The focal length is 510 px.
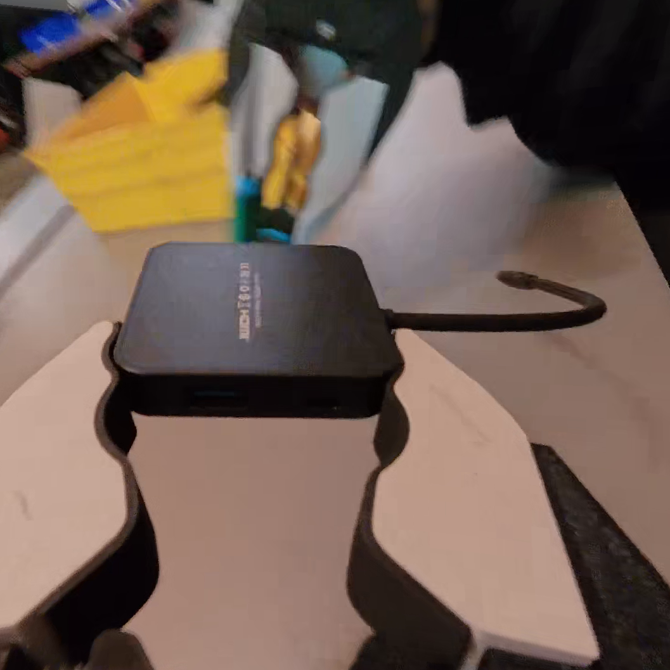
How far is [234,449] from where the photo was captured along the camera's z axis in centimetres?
28.1

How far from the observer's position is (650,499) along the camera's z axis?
21.6 centimetres

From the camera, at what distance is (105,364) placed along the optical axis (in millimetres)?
101

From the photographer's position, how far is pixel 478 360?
11.37 inches

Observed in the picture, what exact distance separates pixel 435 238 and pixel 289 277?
0.877 feet

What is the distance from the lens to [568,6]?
327 millimetres

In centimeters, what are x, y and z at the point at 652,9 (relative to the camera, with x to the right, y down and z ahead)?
(17.0, -17.9, 33.4)

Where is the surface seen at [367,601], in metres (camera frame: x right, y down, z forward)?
(0.004, 0.039, 0.074)

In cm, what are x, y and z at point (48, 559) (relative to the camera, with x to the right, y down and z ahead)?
(-3.8, 3.0, 6.1)

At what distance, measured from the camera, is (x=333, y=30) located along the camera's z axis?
0.258 meters

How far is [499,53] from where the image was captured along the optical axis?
34.1 centimetres

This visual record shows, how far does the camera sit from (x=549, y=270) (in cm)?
32.9

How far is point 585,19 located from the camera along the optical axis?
0.334 meters
